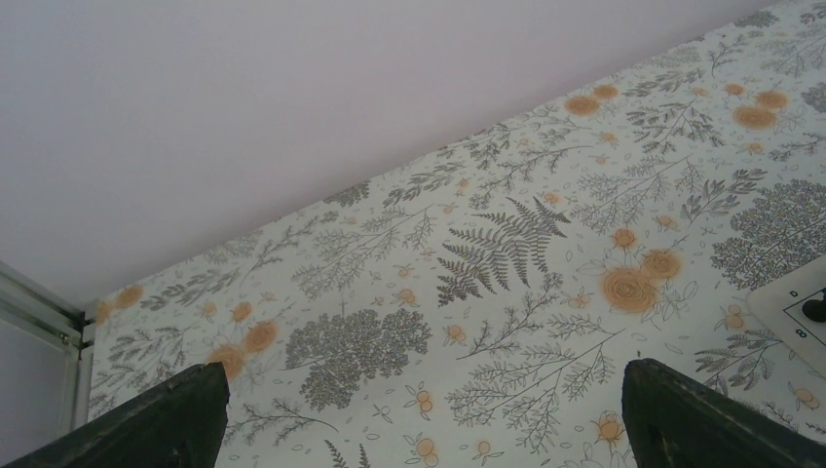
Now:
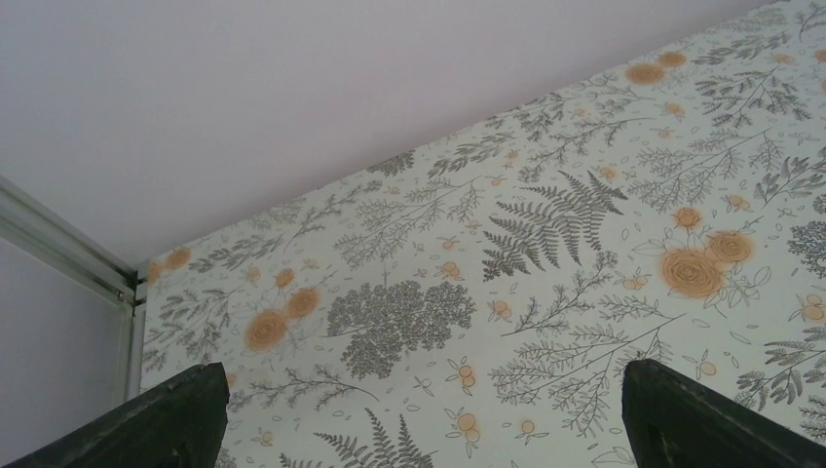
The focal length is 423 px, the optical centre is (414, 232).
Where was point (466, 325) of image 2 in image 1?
[422, 350]
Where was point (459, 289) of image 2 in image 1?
[415, 315]
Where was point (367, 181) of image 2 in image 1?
[324, 212]
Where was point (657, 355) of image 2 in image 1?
[601, 369]
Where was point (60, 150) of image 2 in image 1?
out of view
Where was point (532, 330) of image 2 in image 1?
[485, 352]
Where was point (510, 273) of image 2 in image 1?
[464, 297]
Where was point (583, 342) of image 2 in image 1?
[534, 361]
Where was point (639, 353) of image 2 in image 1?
[585, 368]
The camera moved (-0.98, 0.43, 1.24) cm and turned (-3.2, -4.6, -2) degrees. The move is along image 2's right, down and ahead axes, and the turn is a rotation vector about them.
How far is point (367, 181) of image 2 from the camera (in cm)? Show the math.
In image 1: (324, 212)
Lens distortion: small
With the camera's turn undone = (324, 212) rotated by (3.2, 4.6, 2) degrees = (360, 186)
Disparity in x = 360 - 367 = -7 px, too small to triangulate
Depth: about 47.2 cm
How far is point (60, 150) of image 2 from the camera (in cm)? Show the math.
In image 1: out of view, so can't triangulate
Depth: about 38.3 cm
